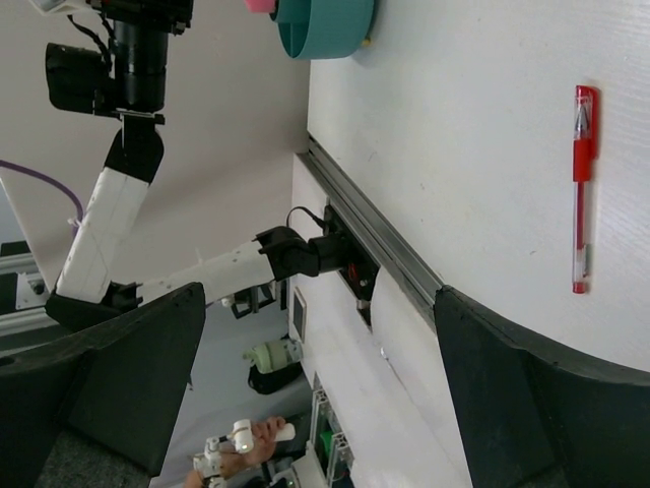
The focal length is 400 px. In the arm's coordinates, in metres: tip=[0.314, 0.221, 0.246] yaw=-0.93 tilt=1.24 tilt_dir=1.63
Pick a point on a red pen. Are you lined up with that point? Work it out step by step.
Red pen: at (580, 189)
Spot straight below the gripper: right of the image
Gap right in the image ≈ -0.065 m
Gap up in the image ≈ 0.010 m
Image right, in the arm's axes = (cos(yaw), sin(yaw)) = (cos(-0.93), sin(-0.93)) = (0.598, -0.802)
Image up, in the arm's axes = (-sin(yaw), cos(yaw)) = (0.802, 0.598)
Move = gap right * image right + gap up * image up = -0.065 * (0.598, -0.802) + 0.010 * (0.802, 0.598) = (-0.031, 0.058) m
Target = tip + move = (0.314, 0.221) + (-0.031, 0.058) = (0.283, 0.279) m
Distance to move = sqrt((-0.031)^2 + 0.058^2) = 0.066 m
Lined up (within 0.02 m)? 0.066 >= 0.02, so no
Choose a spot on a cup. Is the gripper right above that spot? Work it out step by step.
Cup: at (325, 25)
Spot straight below the gripper: right of the image
Gap right in the image ≈ -0.358 m
Gap up in the image ≈ 0.156 m
Image right, in the arm's axes = (cos(yaw), sin(yaw)) = (cos(-0.93), sin(-0.93)) = (0.598, -0.802)
Image up, in the arm's axes = (-sin(yaw), cos(yaw)) = (0.802, 0.598)
Move = gap right * image right + gap up * image up = -0.358 * (0.598, -0.802) + 0.156 * (0.802, 0.598) = (-0.089, 0.380) m
Target = tip + move = (0.314, 0.221) + (-0.089, 0.380) = (0.225, 0.601) m
Distance to move = sqrt((-0.089)^2 + 0.380^2) = 0.390 m
Lined up (within 0.02 m)? 0.390 >= 0.02, so no
